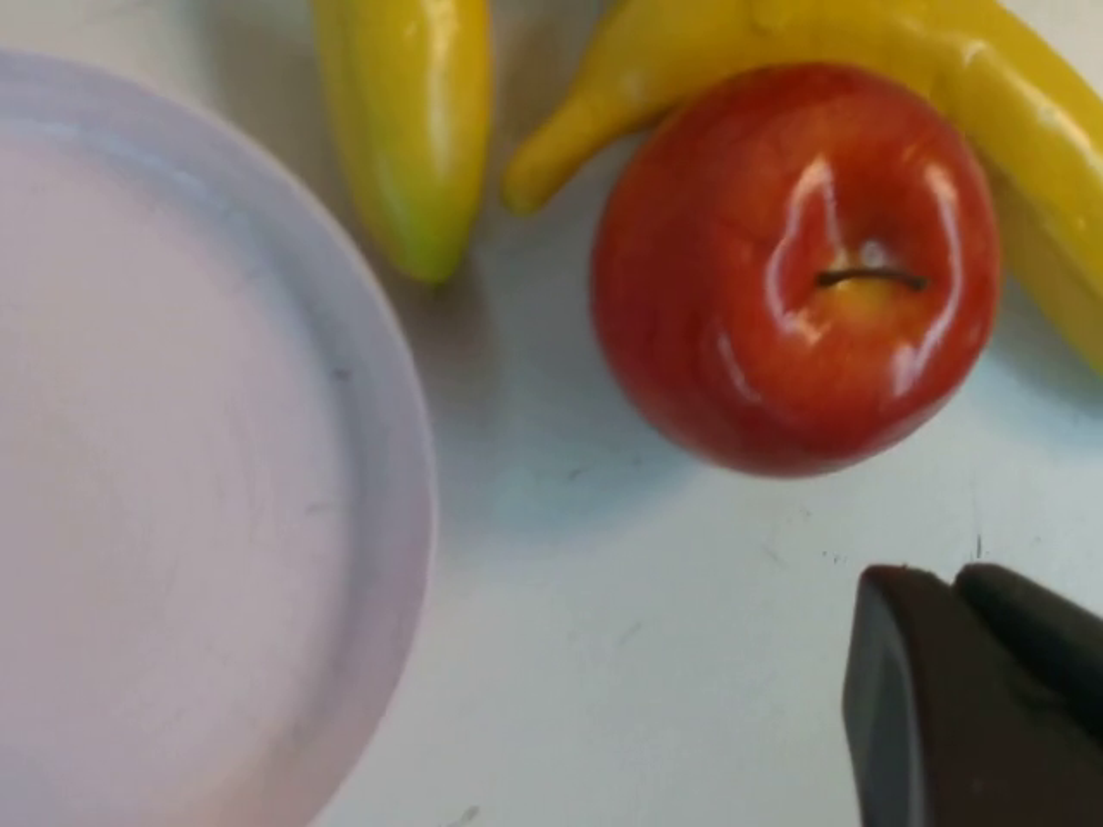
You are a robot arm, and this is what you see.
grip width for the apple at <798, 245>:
76 millimeters
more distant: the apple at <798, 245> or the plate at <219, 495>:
The plate
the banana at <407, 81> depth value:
206 millimeters
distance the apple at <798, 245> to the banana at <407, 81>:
83 millimeters
